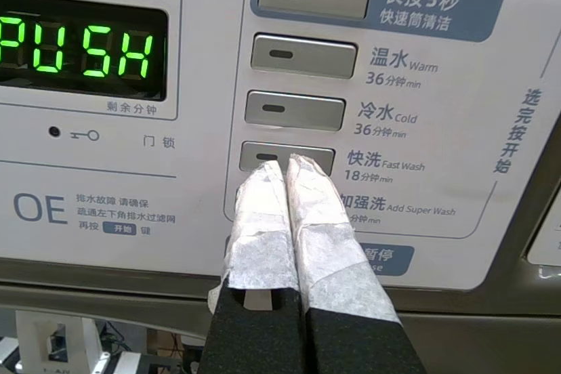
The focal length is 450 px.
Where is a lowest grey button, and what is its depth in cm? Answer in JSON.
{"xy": [299, 55], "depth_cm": 12.7}
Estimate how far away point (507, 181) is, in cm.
15.2
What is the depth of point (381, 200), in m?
0.152
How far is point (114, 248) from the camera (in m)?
0.157
